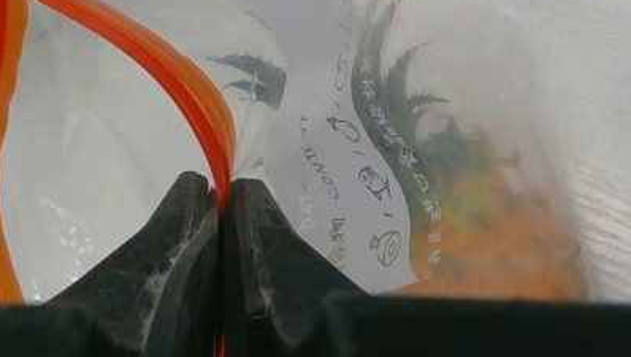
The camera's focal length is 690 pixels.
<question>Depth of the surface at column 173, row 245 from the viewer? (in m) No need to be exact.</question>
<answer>0.10 m.</answer>
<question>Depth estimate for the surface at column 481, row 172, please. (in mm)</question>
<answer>Estimated at 362 mm.</answer>
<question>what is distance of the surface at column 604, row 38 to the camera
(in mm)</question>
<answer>About 369 mm from the camera.</answer>
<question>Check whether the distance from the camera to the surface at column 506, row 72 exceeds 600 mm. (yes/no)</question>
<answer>no</answer>
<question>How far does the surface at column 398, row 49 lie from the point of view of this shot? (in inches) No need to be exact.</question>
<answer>Around 15 in.</answer>
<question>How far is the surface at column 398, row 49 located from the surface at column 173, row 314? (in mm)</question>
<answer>Roughly 330 mm.</answer>
